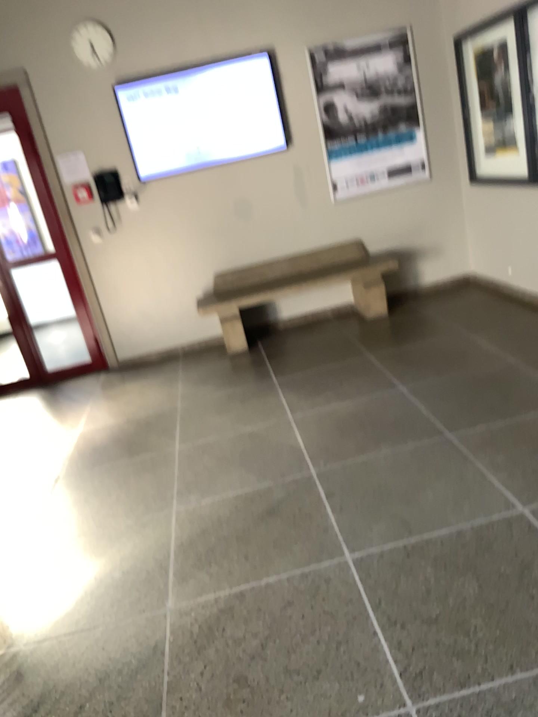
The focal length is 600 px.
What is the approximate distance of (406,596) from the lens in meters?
1.99

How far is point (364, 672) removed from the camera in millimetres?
1761

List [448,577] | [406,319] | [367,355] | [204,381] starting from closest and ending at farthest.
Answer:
[448,577]
[367,355]
[204,381]
[406,319]

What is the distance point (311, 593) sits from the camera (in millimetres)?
2107

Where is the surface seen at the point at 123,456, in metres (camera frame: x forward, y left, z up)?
(3.51, 0.85, -0.58)

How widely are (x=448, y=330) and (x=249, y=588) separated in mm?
2708

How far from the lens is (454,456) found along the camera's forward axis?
272cm

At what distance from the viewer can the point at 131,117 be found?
186 inches

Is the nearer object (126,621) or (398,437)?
(126,621)

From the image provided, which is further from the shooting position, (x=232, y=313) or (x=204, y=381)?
(x=232, y=313)

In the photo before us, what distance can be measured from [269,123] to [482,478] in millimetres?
3557

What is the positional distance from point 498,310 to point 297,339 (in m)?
1.56

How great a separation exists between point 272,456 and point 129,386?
2.03 metres

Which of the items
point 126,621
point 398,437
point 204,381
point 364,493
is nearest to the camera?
point 126,621

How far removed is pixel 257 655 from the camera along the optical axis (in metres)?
1.90

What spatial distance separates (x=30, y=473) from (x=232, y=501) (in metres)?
1.47

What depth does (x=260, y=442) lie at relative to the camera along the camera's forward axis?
3271 millimetres

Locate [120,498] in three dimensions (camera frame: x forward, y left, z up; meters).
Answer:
(3.04, 0.75, -0.72)

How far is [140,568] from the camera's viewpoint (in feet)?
8.07

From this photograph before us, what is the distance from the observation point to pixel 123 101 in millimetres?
4695

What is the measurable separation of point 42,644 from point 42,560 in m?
0.55

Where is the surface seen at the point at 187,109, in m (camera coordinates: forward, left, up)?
(4.77, 0.65, 1.96)
